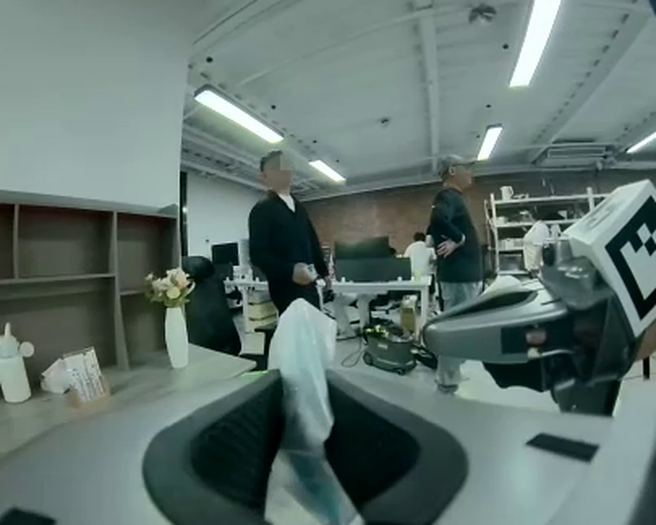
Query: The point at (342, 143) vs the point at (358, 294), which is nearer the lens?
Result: point at (358, 294)
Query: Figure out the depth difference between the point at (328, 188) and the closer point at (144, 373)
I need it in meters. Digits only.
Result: 4.83
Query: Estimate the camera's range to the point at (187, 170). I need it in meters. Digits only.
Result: 3.79
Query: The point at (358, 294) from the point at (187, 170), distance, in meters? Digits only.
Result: 3.67
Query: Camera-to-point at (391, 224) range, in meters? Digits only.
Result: 5.28
